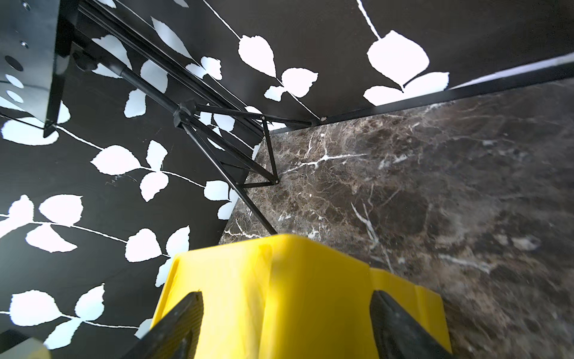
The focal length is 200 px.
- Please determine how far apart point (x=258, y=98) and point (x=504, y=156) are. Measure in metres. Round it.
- 0.52 m
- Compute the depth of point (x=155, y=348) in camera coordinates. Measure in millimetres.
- 63 mm
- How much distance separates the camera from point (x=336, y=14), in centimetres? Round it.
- 29 cm
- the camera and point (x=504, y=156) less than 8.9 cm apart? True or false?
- false
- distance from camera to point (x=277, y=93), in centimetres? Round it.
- 52 cm
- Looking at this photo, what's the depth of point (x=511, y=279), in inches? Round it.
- 7 in
